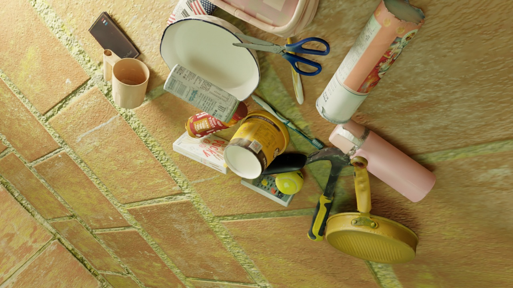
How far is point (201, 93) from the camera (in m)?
0.710
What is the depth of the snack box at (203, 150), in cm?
91.3
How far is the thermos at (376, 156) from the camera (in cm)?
67.8
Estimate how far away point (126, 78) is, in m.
0.866
